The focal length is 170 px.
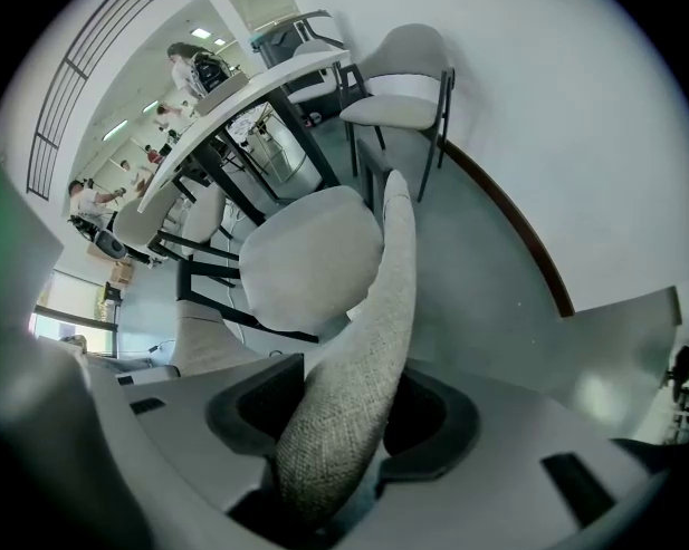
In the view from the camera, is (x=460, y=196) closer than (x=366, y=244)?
No

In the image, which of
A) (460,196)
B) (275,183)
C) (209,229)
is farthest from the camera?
(275,183)

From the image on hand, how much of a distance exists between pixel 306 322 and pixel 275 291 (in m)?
0.111

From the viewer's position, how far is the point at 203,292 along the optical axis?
110.6 centimetres

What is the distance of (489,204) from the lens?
0.747 m

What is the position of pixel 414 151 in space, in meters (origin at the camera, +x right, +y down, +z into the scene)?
(0.496, -0.876, 0.983)

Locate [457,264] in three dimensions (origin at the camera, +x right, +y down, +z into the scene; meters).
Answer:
(0.542, -0.049, 0.722)

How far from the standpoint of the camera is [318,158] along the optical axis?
1.831 feet

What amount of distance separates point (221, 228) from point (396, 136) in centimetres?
152.1

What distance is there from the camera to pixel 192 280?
119.2 cm

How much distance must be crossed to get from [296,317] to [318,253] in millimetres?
167

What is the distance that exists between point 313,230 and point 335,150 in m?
1.182

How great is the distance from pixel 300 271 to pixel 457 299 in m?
0.696

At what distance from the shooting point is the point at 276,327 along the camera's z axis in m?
0.413

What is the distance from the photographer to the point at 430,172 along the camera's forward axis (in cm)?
90.2

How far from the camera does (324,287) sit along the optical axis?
1.241ft

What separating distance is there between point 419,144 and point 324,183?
76.5 centimetres

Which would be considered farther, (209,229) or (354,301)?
(209,229)

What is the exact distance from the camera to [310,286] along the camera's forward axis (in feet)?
1.220

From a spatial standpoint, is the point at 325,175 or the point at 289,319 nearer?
the point at 289,319

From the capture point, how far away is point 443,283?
718 millimetres

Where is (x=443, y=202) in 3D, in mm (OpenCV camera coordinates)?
(557, -408, 825)

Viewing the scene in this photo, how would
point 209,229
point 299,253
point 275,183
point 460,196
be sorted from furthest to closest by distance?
point 275,183, point 460,196, point 209,229, point 299,253
